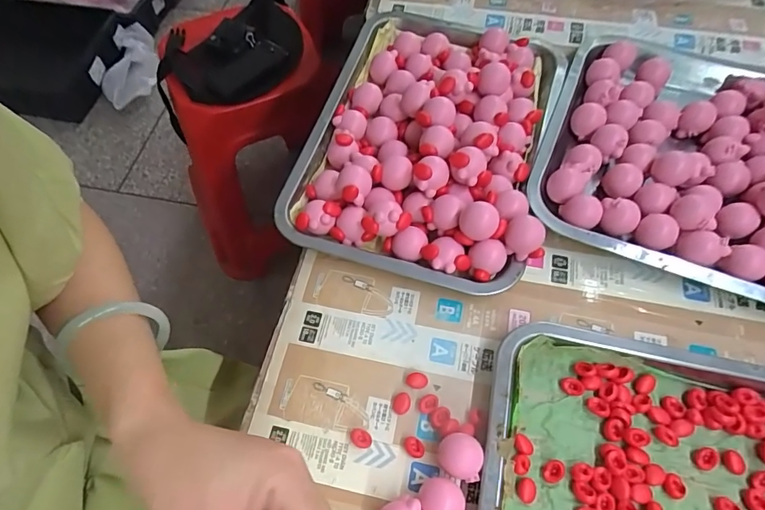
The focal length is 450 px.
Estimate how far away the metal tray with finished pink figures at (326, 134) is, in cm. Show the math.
Edges: (448, 22), (390, 273)
Physical size: about 23.3 cm
Size in the image = sqrt((448 - 390)^2 + (273 - 22)^2) = 258 px
Depth = focal length * physical size / size in the image = 450 * 23.3 / 258 = 40.6 cm
